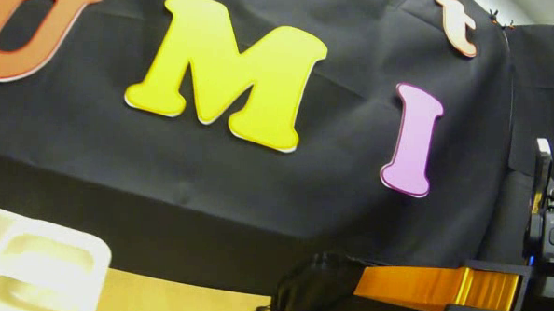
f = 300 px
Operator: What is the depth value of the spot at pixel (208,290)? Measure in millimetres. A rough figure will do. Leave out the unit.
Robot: 556
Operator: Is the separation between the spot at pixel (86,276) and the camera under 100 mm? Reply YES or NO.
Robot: NO
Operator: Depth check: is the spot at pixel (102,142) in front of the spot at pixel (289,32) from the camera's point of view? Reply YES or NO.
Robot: YES
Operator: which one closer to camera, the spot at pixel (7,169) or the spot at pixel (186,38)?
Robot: spot at pixel (7,169)
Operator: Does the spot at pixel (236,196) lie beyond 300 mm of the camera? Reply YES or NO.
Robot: YES
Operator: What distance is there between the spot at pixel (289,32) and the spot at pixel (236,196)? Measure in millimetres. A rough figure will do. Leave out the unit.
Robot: 418
